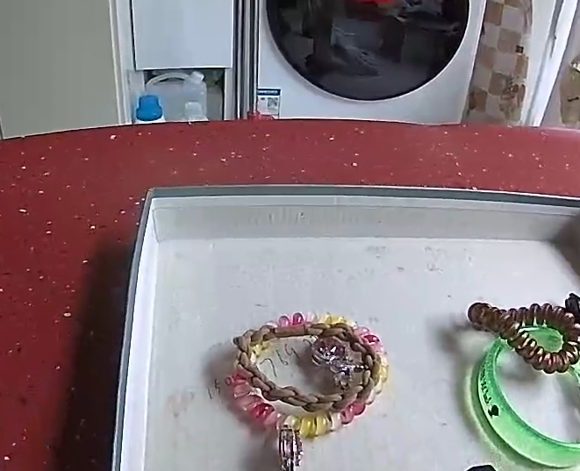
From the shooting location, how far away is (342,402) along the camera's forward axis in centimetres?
20.8

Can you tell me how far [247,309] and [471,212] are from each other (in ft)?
0.510

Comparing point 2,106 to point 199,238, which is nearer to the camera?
point 199,238

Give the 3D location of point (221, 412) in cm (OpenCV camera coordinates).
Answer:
(-2.8, 7.4, 21.6)

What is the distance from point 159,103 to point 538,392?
117.1 cm

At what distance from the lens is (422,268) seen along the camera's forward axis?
0.305m

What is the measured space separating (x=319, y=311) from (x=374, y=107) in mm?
1176

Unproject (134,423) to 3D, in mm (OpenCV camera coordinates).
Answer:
(-59, 71, 193)

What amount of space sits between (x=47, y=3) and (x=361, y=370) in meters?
0.897

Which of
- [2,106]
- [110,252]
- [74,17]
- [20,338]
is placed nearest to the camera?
[20,338]

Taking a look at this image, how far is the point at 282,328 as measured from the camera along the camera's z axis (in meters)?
0.244

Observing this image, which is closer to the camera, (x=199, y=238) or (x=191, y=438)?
(x=191, y=438)

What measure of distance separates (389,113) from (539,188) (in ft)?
3.325

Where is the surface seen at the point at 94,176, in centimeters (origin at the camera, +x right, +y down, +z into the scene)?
(-13.7, -4.4, 36.7)

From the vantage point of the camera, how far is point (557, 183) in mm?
422

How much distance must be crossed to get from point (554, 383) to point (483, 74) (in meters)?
1.337

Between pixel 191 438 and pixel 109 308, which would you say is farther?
pixel 109 308

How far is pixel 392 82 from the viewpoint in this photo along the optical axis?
1.329 metres

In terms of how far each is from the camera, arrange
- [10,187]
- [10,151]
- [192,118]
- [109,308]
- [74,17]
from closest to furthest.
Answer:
[109,308] → [10,187] → [10,151] → [74,17] → [192,118]

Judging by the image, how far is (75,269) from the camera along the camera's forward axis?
287mm

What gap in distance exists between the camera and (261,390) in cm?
21.1

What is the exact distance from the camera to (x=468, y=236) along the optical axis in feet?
1.095

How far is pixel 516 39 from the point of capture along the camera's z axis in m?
1.344
